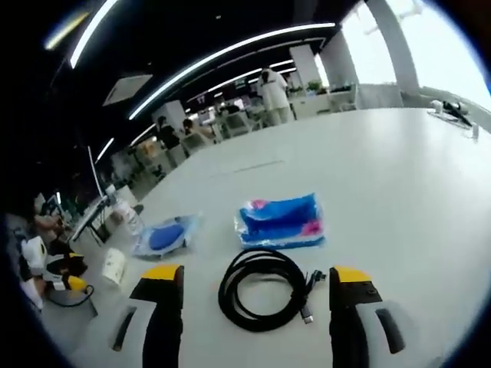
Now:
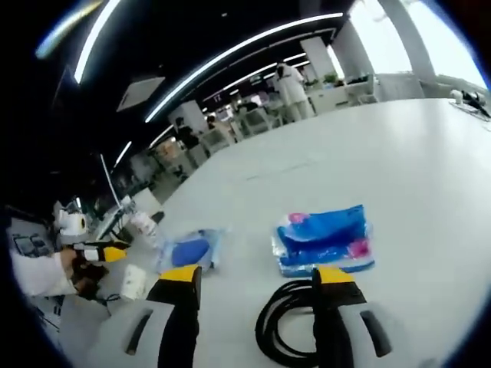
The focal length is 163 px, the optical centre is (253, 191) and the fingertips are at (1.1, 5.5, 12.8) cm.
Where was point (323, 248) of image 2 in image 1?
[279, 227]
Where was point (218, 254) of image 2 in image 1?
[190, 236]
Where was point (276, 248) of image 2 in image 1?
[238, 225]
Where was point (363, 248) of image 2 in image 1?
[314, 226]
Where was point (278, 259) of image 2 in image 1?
[240, 235]
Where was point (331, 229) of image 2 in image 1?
[285, 210]
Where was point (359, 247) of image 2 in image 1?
[311, 226]
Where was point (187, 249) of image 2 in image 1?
[163, 234]
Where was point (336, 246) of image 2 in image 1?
[291, 226]
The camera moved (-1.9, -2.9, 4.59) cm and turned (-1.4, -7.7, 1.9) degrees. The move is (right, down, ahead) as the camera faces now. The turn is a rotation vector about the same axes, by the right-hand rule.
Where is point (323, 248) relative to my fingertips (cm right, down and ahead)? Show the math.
Match in image 1: (279, 227)
Lens distortion: too large to triangulate
Depth ≈ 19.4 cm
Right of the camera ≈ 9.4 cm
Down from the camera ≈ 7.6 cm
From the fingertips = (right, down, depth) − fingertips = (9.4, 7.6, 19.4) − (1.1, 5.5, 12.8) = (8.3, 2.1, 6.6) cm
Between the fingers? no
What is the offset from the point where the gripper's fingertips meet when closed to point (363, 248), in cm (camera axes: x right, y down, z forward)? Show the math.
Match in image 1: (314, 226)
Lens distortion: too large to triangulate
Depth ≈ 16.4 cm
Right of the camera ≈ 14.1 cm
Down from the camera ≈ 7.2 cm
From the fingertips = (right, down, depth) − fingertips = (14.1, 7.2, 16.4) − (1.1, 5.5, 12.8) = (13.0, 1.7, 3.6) cm
Between the fingers? no
